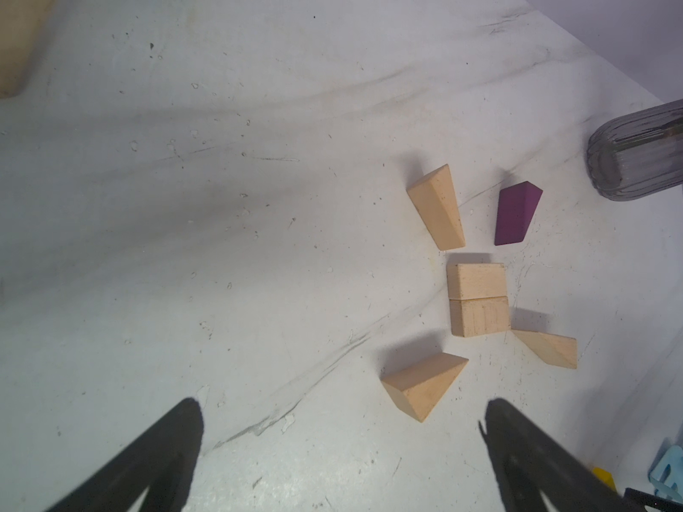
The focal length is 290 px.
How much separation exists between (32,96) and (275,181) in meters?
0.130

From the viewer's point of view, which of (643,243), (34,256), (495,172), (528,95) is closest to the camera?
(34,256)

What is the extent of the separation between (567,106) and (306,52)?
1.196ft

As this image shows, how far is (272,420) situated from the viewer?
186 mm

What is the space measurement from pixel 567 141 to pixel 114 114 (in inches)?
18.63

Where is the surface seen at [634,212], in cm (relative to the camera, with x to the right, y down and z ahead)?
(44.3, -6.1, 42.3)

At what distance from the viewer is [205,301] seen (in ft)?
0.581

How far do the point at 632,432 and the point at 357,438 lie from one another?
0.397m

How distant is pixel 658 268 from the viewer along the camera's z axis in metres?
0.435

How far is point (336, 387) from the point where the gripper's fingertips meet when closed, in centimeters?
11.6

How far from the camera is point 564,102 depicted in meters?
0.373

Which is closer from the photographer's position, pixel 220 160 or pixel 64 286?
pixel 64 286

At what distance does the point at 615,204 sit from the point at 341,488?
0.491 m

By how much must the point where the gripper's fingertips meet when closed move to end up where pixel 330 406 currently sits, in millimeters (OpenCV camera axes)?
(-10, 49, 106)

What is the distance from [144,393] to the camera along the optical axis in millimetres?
161

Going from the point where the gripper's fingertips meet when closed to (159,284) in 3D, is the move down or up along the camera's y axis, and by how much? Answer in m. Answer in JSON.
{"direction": "up", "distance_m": 0.034}

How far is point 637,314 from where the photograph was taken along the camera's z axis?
0.395 metres

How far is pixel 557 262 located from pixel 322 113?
12.06 inches

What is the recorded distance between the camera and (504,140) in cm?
31.1

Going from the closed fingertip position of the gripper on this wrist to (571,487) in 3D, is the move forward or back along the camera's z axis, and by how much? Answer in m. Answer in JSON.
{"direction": "back", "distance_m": 0.036}

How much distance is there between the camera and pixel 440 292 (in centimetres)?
25.3

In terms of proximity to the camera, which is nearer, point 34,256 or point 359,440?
point 34,256

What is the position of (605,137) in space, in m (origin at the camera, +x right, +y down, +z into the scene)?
(0.351, -0.148, 0.371)

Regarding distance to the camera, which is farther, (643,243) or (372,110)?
(643,243)

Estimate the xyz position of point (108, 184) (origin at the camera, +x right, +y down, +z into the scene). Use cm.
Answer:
(-13.0, -3.7, 16.3)

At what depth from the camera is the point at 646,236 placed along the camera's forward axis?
429 millimetres

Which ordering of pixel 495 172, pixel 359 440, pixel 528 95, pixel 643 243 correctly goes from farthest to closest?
pixel 643 243, pixel 528 95, pixel 495 172, pixel 359 440
